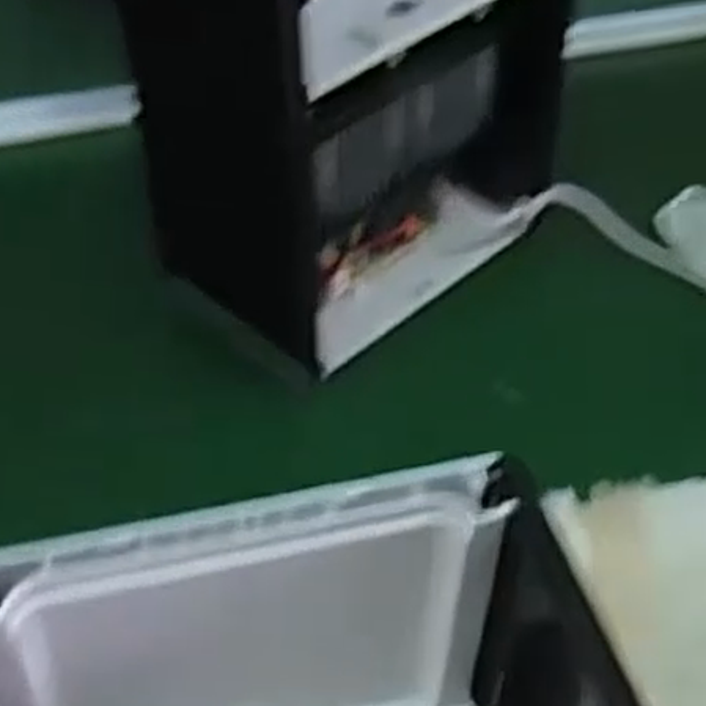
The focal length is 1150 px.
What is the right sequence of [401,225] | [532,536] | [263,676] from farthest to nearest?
[401,225] > [263,676] > [532,536]

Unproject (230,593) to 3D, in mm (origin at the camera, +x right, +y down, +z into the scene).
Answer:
(-50, 98, 473)

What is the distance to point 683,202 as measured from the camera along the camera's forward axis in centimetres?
73.7

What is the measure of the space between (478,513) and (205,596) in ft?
0.43

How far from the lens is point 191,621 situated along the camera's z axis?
46.9cm

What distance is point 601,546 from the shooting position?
549 mm

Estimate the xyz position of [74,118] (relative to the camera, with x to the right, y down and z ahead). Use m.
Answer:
(-0.224, -0.189, 0.928)

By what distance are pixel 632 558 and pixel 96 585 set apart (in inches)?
10.88

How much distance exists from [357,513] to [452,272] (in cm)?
33.1

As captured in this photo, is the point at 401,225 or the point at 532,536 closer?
the point at 532,536

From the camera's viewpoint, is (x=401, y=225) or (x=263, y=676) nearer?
(x=263, y=676)

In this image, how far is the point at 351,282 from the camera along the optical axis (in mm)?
697

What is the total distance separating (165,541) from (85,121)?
0.60m

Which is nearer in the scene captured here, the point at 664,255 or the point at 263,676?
the point at 263,676

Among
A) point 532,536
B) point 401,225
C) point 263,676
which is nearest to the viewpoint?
point 532,536

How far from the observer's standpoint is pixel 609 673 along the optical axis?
36.2 cm

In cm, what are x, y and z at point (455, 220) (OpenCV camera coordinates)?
(6.5, -8.4, 72.6)

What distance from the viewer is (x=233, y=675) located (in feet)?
1.57

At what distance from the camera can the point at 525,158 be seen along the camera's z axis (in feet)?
2.36

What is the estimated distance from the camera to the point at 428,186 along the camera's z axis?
71.3 cm

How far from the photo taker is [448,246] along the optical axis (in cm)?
72.0

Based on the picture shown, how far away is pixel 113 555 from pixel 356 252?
34.5 cm

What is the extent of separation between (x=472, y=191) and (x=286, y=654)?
0.35 metres
